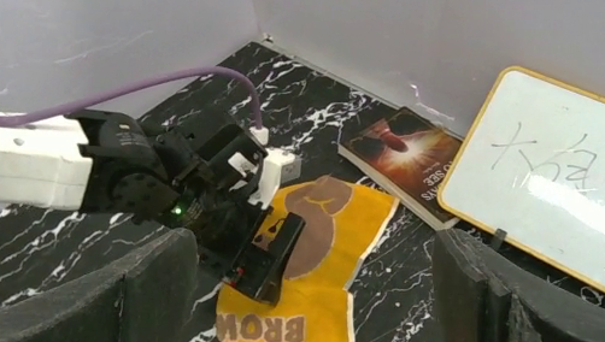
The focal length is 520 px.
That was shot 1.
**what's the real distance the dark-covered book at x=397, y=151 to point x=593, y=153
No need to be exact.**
That's roughly 27cm.

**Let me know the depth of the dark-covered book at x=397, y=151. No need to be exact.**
The depth is 77cm.

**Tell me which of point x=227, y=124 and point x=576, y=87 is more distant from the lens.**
Point x=576, y=87 is farther.

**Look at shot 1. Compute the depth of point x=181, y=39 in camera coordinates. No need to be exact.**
Around 92cm.

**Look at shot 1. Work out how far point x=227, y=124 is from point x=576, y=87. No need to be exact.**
roughly 45cm

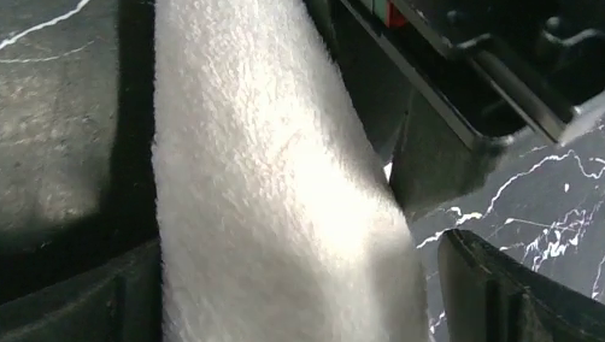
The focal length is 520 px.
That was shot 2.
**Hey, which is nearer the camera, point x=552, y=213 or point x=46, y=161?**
Pretty sure it's point x=46, y=161.

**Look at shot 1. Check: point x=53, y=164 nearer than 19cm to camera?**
no

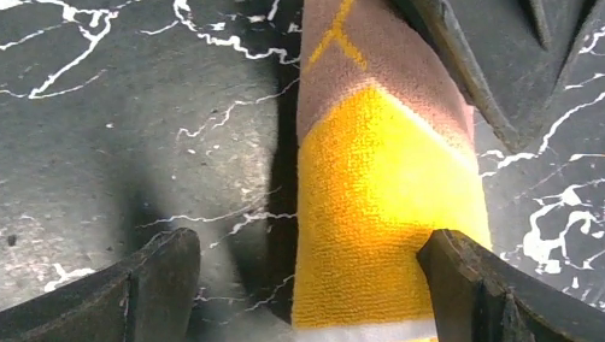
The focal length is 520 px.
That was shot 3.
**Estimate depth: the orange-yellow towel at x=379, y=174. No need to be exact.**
Around 15cm.

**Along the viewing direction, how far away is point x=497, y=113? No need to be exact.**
It's 15cm away.

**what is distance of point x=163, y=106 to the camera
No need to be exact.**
That's 20cm.

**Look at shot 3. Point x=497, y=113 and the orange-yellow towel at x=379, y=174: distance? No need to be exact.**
It's about 4cm.

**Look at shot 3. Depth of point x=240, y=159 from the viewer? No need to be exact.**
Point x=240, y=159 sits about 20cm away.

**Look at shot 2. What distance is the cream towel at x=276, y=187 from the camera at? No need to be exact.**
Close to 11cm.

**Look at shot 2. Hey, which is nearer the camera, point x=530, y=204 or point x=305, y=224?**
Point x=305, y=224 sits closer.

